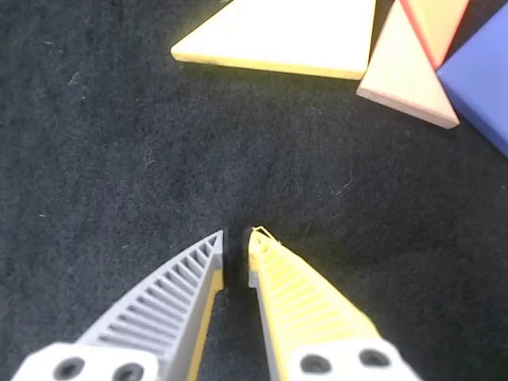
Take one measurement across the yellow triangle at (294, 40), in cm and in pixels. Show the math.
Actual size ≈ 6.5 cm
Edge pixels: (180, 40), (371, 40)
Size in the image = 371 - 180 = 191 px
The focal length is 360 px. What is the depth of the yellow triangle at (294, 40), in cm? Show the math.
Distance from the camera = focal length · actual size / size in the image = 360 · 6.5 / 191 = 12.3 cm
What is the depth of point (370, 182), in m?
0.13
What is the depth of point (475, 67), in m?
0.12
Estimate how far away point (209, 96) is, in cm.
13.3
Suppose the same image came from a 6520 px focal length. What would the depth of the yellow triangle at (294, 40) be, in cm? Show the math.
Distance from the camera = focal length · actual size / size in the image = 6520 · 6.5 / 191 = 221.9 cm
